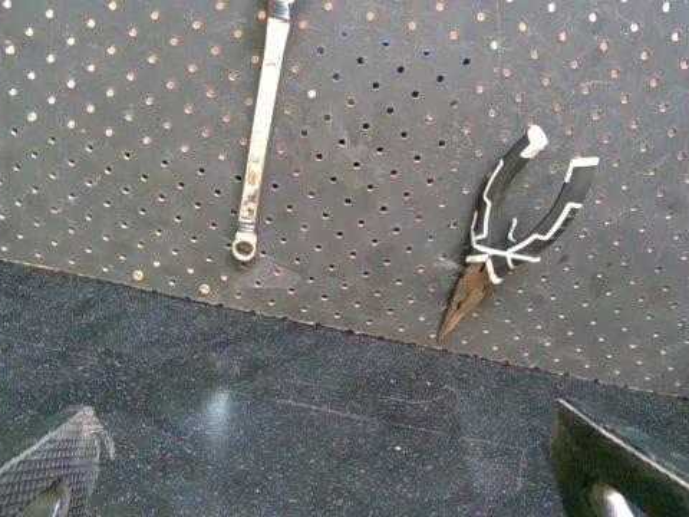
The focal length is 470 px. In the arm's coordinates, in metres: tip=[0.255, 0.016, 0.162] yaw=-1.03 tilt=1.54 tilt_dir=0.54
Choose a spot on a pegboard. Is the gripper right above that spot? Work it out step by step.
Pegboard: pixel (58, 112)
Going straight down, the gripper lands: below the picture
Gap right in the picture ≈ -0.188 m
Gap up in the picture ≈ 0.244 m
Picture right, in the arm's axes = (cos(yaw), sin(yaw)) = (cos(-1.03), sin(-1.03)) = (0.515, -0.857)
Picture up, in the arm's axes = (-sin(yaw), cos(yaw)) = (0.857, 0.515)
Move = gap right * picture right + gap up * picture up = -0.188 * (0.515, -0.857) + 0.244 * (0.857, 0.515) = (0.112, 0.287) m
Target = tip + move = (0.255, 0.016) + (0.112, 0.287) = (0.367, 0.303) m
Distance to move = sqrt(0.112^2 + 0.287^2) = 0.308 m
Lined up (within 0.02 m)? 0.308 >= 0.02, so no
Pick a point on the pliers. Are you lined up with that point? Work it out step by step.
Pliers: pixel (498, 253)
Going straight down, the gripper lands: below the picture
Gap right in the picture ≈ 0.123 m
Gap up in the picture ≈ 0.216 m
Picture right, in the arm's axes = (cos(yaw), sin(yaw)) = (cos(-1.03), sin(-1.03)) = (0.515, -0.857)
Picture up, in the arm's axes = (-sin(yaw), cos(yaw)) = (0.857, 0.515)
Move = gap right * picture right + gap up * picture up = 0.123 * (0.515, -0.857) + 0.216 * (0.857, 0.515) = (0.248, 0.006) m
Target = tip + move = (0.255, 0.016) + (0.248, 0.006) = (0.503, 0.022) m
Distance to move = sqrt(0.248^2 + 0.006^2) = 0.248 m
Lined up (within 0.02 m)? 0.248 >= 0.02, so no
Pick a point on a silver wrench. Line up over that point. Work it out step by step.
Silver wrench: pixel (279, 38)
Going straight down, the gripper lands: below the picture
Gap right in the picture ≈ -0.048 m
Gap up in the picture ≈ 0.238 m
Picture right, in the arm's axes = (cos(yaw), sin(yaw)) = (cos(-1.03), sin(-1.03)) = (0.515, -0.857)
Picture up, in the arm's axes = (-sin(yaw), cos(yaw)) = (0.857, 0.515)
Move = gap right * picture right + gap up * picture up = -0.048 * (0.515, -0.857) + 0.238 * (0.857, 0.515) = (0.179, 0.164) m
Target = tip + move = (0.255, 0.016) + (0.179, 0.164) = (0.434, 0.180) m
Distance to move = sqrt(0.179^2 + 0.164^2) = 0.243 m
Lined up before moving (within 0.02 m)? 0.243 >= 0.02, so no
